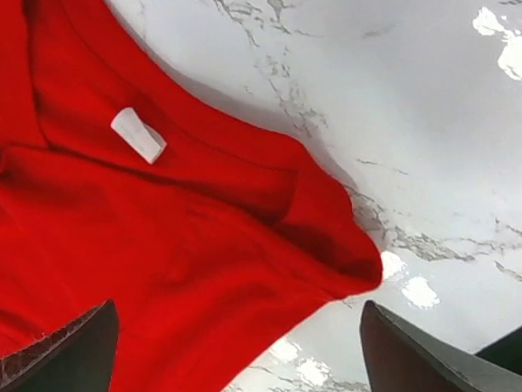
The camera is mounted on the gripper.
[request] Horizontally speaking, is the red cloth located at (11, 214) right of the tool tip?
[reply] No.
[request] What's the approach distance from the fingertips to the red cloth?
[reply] Roughly 10.4 cm.
